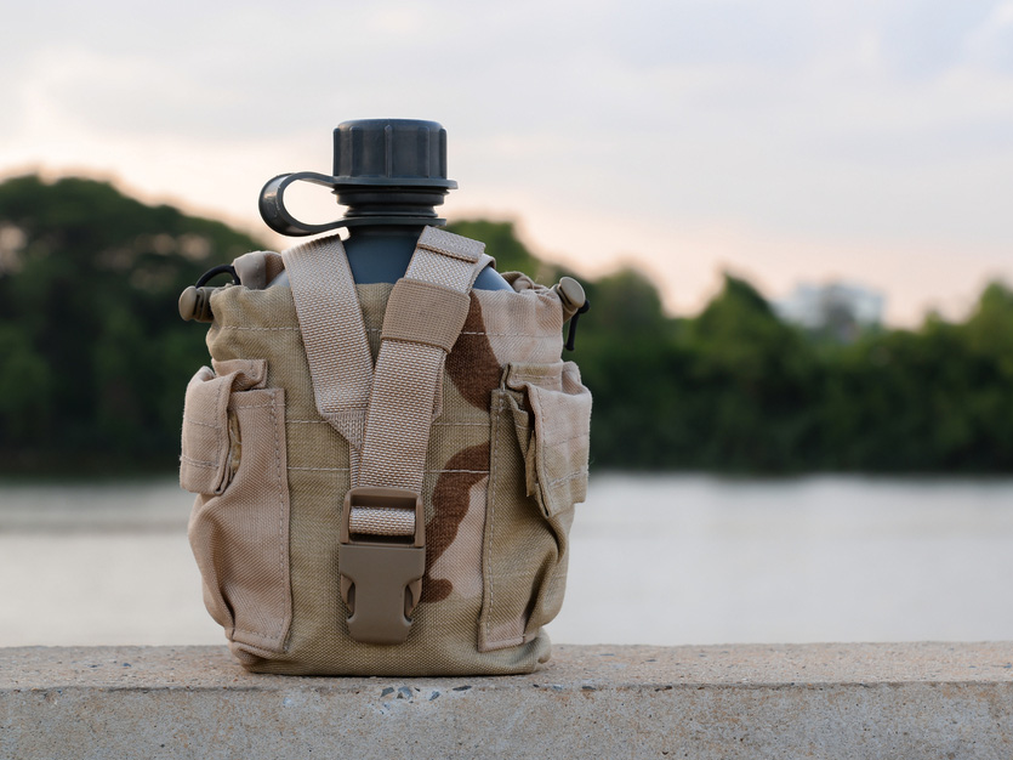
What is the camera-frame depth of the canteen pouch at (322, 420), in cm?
92.4
